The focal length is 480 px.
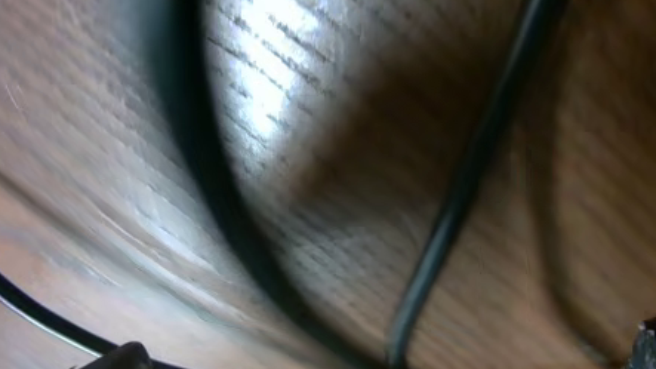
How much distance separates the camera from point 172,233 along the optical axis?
118mm

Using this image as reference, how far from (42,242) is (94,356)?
0.049 m

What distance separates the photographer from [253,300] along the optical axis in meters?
0.122

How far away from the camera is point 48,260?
14.2cm

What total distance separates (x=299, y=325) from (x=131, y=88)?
0.066 meters

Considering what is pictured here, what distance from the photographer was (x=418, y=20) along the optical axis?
0.240 ft

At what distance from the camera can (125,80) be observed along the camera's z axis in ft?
0.324

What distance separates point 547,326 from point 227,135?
7.6 centimetres

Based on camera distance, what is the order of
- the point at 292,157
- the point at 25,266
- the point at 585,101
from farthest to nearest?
the point at 25,266
the point at 292,157
the point at 585,101

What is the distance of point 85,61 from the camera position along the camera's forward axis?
0.327ft

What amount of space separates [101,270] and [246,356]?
0.150 feet

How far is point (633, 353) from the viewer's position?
0.087m

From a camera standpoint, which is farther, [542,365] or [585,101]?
[542,365]

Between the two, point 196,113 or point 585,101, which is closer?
point 585,101

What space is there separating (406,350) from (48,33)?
0.331 feet

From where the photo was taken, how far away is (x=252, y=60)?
0.086m

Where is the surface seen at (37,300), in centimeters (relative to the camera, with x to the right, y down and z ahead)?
(-8.9, 3.6, 15.5)

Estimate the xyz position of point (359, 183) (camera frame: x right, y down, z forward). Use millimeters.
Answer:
(6, 0, 92)

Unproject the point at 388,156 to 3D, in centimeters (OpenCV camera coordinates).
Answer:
(1.1, -0.5, 8.7)

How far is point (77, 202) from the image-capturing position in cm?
12.4

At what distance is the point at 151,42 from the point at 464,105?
0.188 feet

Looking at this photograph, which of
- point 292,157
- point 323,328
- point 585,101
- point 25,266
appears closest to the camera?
point 585,101

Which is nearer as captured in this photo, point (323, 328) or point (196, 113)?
point (196, 113)
